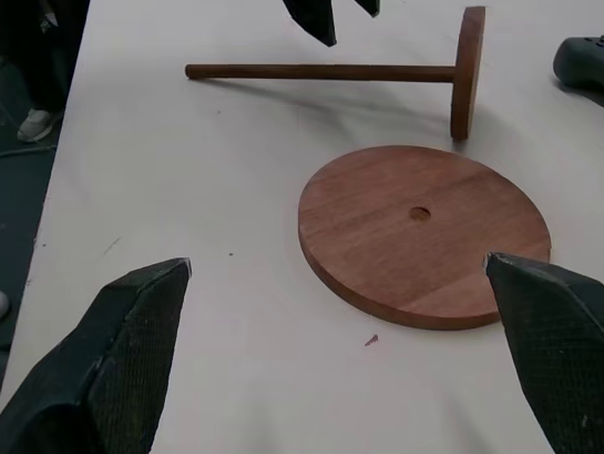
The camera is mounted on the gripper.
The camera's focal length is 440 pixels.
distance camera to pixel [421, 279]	0.220 meters
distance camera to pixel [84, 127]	0.333 meters
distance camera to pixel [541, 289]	0.081 meters
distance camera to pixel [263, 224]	0.258 meters
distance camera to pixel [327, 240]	0.238 meters
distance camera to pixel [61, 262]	0.236 meters
